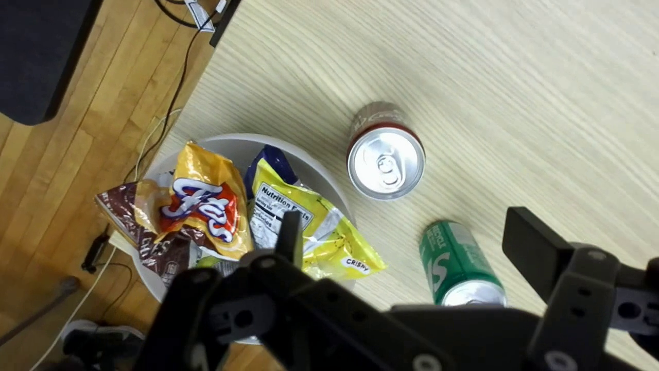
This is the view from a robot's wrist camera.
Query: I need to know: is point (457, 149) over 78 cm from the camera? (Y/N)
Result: N
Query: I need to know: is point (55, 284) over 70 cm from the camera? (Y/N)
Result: Y
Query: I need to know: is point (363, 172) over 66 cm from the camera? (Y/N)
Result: N
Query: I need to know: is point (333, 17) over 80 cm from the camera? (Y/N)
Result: N
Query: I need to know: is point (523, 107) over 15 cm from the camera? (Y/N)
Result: Y
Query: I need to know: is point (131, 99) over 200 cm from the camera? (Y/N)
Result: N
